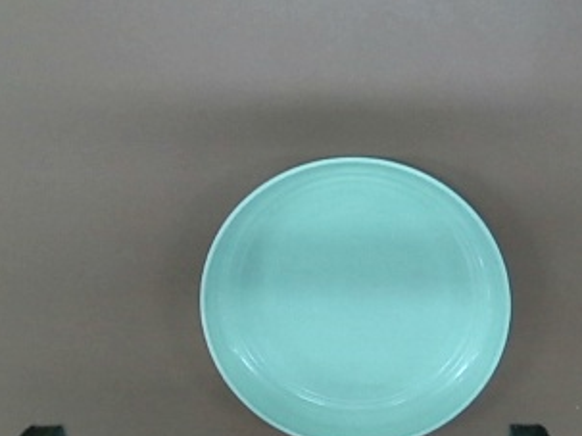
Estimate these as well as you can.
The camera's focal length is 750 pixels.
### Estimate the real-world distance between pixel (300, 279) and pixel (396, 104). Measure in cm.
around 13.2 cm

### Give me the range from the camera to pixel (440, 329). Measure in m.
around 0.499 m

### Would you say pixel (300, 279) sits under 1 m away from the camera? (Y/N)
Y

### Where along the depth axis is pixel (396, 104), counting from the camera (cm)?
around 46.7 cm

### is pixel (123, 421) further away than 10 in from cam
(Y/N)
Y

